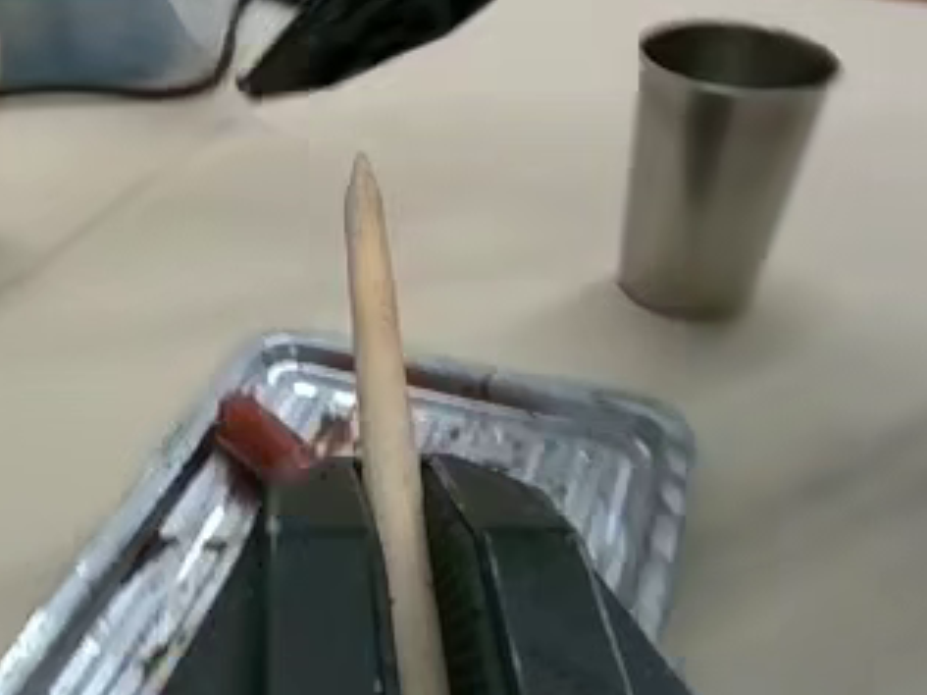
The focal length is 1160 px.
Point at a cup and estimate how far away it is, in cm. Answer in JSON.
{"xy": [731, 95], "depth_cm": 34.3}
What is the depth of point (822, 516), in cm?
31.6
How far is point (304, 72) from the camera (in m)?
0.255
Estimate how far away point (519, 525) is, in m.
0.080
